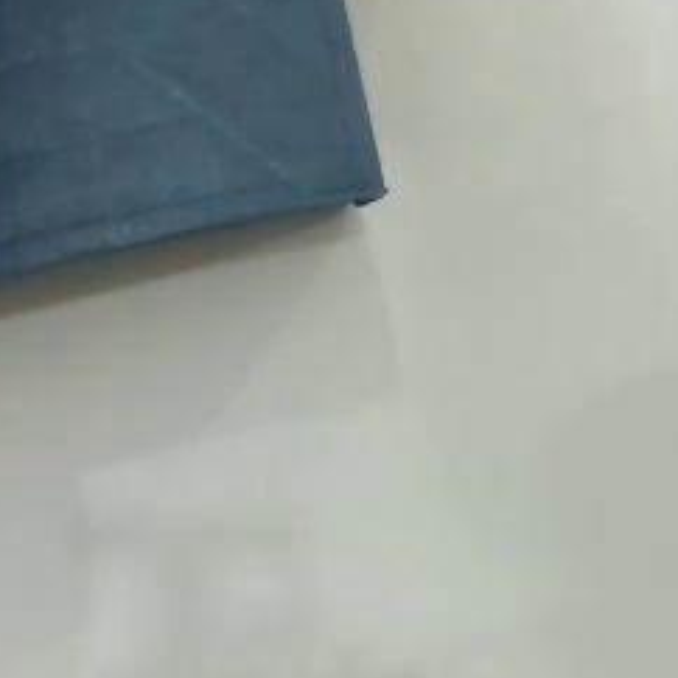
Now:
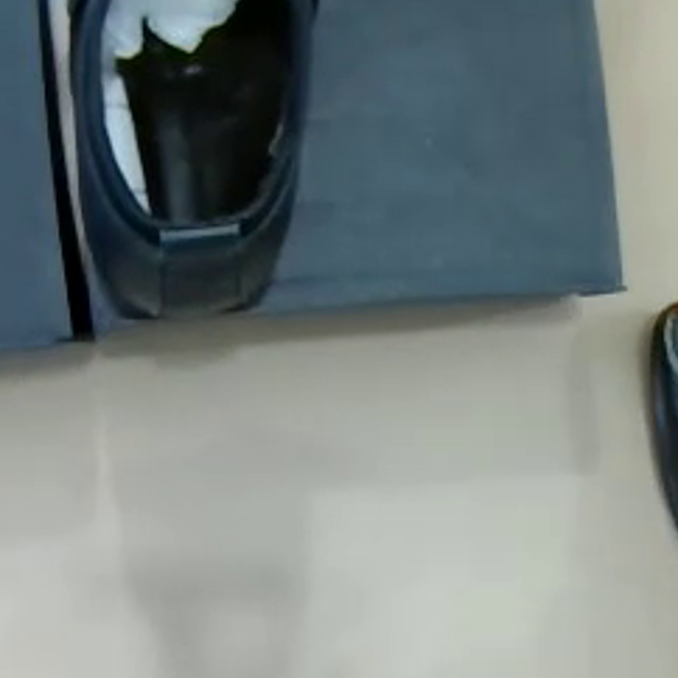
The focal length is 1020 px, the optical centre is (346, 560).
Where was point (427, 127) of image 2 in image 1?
[133, 51]
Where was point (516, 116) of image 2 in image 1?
[235, 20]
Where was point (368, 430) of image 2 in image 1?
[133, 391]
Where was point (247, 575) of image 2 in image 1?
[23, 569]
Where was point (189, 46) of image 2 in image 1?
out of view
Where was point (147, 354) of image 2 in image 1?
out of view
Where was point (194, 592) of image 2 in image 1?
out of view
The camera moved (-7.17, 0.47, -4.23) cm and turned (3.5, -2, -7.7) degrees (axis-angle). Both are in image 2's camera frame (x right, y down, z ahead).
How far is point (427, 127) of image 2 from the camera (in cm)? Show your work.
In image 1: (133, 51)
Lens distortion: too large to triangulate
Estimated depth ≈ 37.4 cm
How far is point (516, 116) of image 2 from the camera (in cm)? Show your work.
In image 1: (235, 20)
Lens distortion: too large to triangulate
Estimated depth ≈ 37.9 cm
